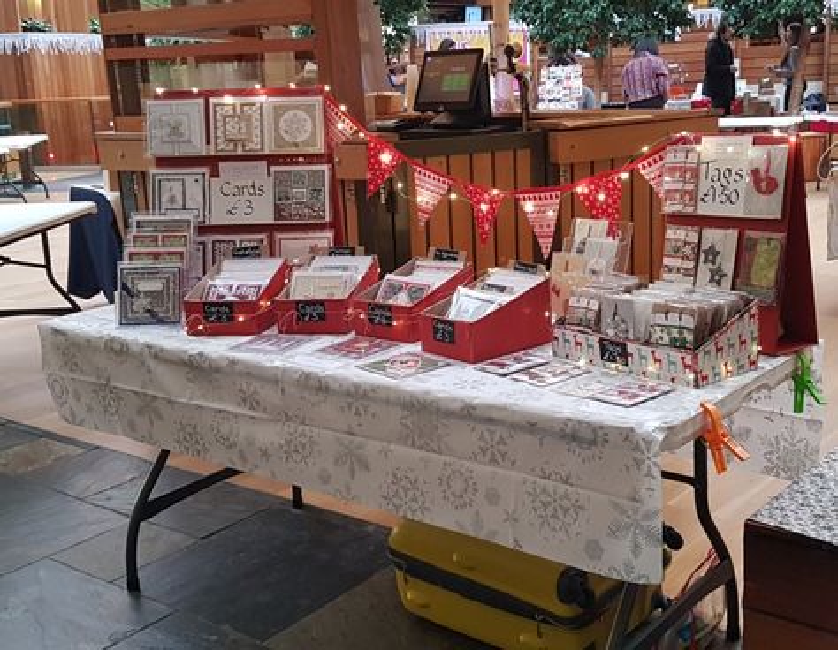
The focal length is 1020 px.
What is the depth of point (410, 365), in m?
2.014
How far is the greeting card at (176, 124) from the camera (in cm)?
268.8
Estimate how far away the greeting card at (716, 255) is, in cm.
201.8
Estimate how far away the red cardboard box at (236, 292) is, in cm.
234.0
